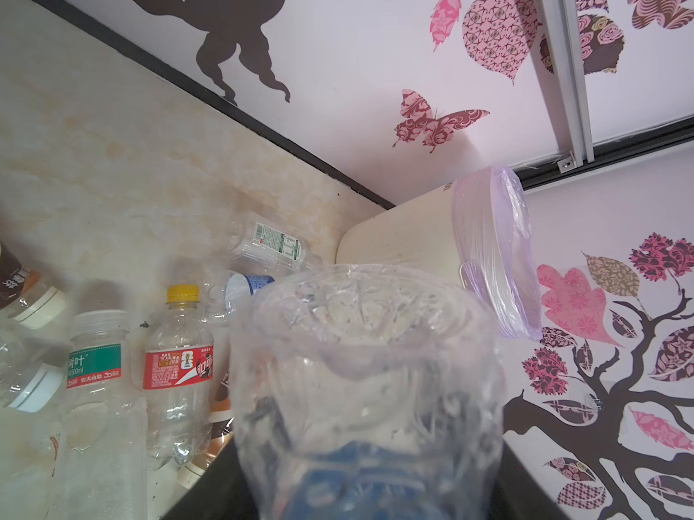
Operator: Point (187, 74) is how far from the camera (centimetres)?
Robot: 42.2 centimetres or so.
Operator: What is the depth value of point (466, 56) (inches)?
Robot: I'd estimate 16.2 inches.
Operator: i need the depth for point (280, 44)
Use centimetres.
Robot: Point (280, 44) sits about 39.8 centimetres away.
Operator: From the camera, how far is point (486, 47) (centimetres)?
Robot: Approximately 39.6 centimetres.
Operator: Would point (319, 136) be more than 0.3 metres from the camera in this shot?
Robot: yep
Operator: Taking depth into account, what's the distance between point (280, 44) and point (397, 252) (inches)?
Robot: That's roughly 12.9 inches.
